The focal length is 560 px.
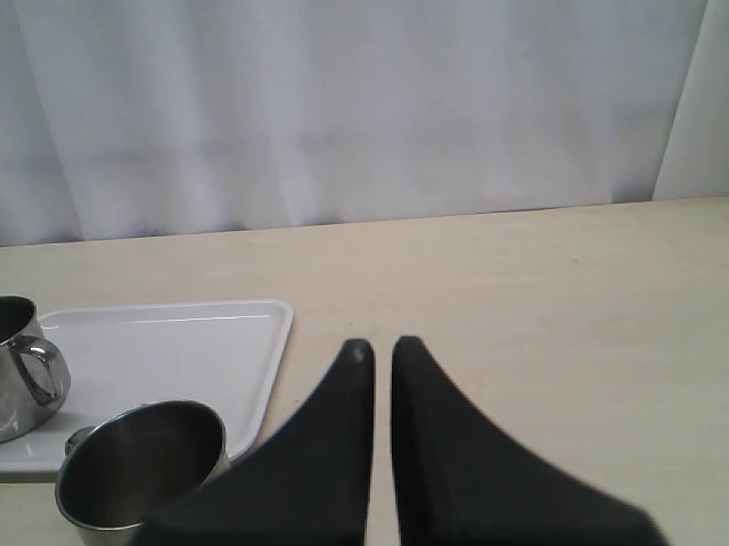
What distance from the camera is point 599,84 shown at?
0.562 m

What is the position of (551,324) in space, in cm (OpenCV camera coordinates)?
(15.1, 5.9, 45.2)

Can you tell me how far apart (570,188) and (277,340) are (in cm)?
37.1

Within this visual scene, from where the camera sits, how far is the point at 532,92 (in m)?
0.565

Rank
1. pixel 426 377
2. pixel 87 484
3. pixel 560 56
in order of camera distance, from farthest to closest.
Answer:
pixel 560 56 > pixel 87 484 > pixel 426 377

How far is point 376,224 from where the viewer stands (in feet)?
2.091

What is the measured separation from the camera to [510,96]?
22.30 inches

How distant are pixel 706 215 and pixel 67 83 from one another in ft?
2.186

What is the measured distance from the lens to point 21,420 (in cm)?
37.9

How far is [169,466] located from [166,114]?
1.246 feet

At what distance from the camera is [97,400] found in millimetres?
414

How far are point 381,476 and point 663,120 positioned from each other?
1.544ft

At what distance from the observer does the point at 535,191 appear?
0.626 m

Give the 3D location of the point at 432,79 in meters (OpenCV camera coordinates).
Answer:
(0.068, -0.170, 0.556)

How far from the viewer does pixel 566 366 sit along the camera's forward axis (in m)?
0.409

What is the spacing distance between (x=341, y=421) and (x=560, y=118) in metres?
0.564

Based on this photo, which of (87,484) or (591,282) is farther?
(591,282)

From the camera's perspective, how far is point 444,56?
0.545m

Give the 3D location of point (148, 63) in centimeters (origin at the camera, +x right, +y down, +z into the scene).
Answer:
(-20.5, -18.0, 54.2)

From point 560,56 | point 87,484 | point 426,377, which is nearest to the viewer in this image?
point 426,377

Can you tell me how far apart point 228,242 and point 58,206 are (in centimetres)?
19.0

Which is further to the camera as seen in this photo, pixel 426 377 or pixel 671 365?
pixel 671 365

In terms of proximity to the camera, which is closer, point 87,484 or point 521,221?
point 87,484
